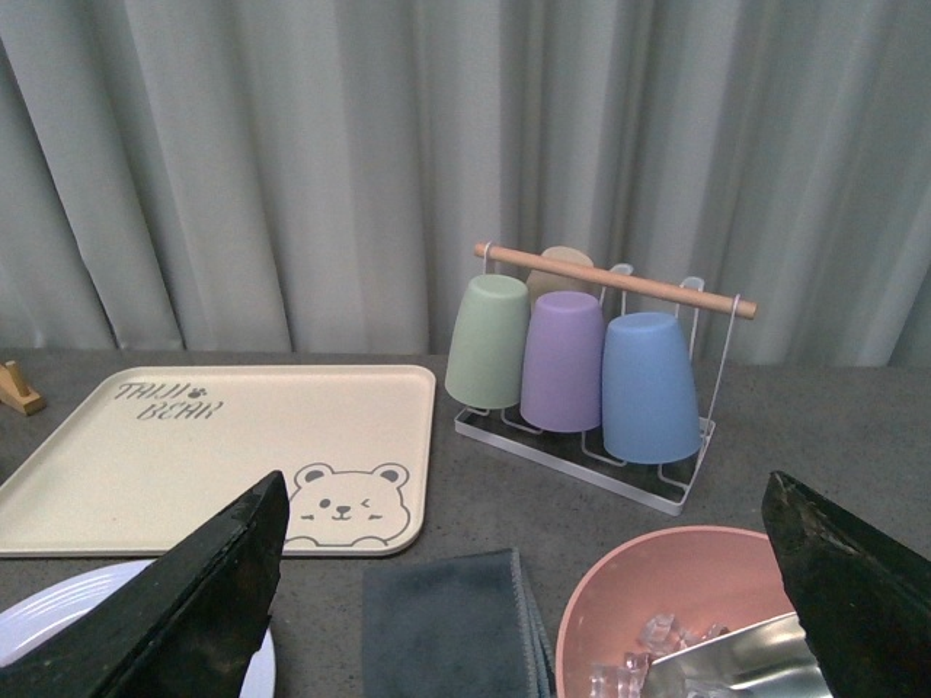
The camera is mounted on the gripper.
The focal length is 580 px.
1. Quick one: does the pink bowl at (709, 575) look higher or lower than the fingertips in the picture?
Lower.
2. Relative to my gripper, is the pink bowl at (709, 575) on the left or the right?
Right.
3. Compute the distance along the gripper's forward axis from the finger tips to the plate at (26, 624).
16.2 cm.
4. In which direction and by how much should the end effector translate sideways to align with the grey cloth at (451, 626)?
1.9 cm to the left.
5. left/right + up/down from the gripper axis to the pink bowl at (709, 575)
14.2 cm to the right, then 22.7 cm down.
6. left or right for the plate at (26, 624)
Left.
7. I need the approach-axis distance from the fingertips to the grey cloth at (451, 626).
17.2 cm.
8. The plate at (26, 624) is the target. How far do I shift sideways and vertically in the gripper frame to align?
29.8 cm to the left, then 27.3 cm down.
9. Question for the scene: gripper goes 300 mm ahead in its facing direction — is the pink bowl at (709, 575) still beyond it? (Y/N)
N.
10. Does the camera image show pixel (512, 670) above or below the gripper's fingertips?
Below.
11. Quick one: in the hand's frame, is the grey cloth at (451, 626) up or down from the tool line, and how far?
28.6 cm down.
